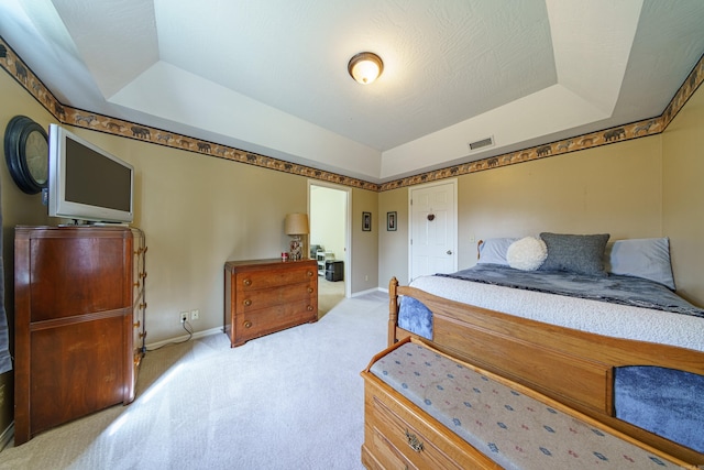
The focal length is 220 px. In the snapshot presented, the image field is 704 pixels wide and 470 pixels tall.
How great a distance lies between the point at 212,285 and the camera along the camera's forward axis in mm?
2646

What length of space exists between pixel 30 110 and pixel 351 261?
3.69 metres

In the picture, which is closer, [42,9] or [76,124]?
[42,9]

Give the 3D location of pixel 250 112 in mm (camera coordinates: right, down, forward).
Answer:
(-1145, -1374, 2463)

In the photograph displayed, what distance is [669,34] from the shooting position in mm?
1240

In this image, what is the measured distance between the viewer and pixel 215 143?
2631 millimetres

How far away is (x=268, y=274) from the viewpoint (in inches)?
101

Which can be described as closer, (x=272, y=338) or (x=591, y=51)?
(x=591, y=51)

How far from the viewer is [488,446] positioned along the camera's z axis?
0.75m

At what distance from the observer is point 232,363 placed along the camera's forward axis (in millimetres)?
2039

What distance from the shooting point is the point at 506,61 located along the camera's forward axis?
1864 millimetres

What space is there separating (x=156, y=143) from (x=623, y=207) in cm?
489

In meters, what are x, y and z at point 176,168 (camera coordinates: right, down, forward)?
(-1.93, -0.73, 2.41)

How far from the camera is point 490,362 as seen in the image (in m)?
1.29

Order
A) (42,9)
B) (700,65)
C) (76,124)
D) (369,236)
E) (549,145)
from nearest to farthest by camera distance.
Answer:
(42,9)
(700,65)
(76,124)
(549,145)
(369,236)

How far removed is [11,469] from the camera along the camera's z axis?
1120 mm

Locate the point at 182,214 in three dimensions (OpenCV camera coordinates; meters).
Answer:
(-1.90, -0.23, 2.45)

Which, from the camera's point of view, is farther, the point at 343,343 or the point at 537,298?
the point at 343,343

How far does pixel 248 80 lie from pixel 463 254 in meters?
3.51

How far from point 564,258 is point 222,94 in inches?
149

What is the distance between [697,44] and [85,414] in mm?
4437

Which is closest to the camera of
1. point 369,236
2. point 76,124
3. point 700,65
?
point 700,65

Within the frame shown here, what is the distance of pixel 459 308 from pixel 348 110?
2433 mm
